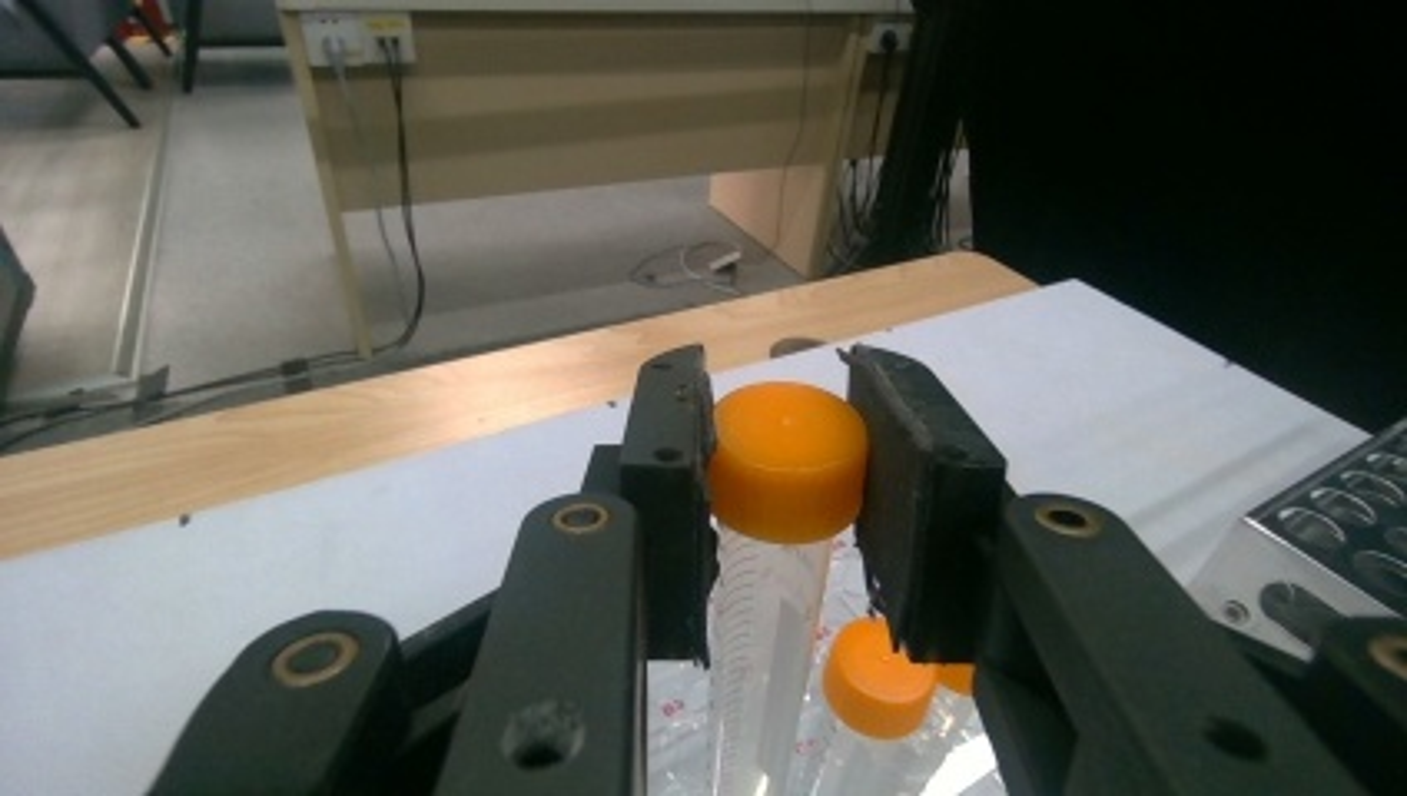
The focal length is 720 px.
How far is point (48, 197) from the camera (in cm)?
206.1
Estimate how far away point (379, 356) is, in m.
1.577
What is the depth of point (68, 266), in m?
1.754
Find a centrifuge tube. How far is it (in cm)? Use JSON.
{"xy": [817, 482], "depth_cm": 9.3}
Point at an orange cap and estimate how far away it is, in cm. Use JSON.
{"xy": [881, 688], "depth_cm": 13.3}
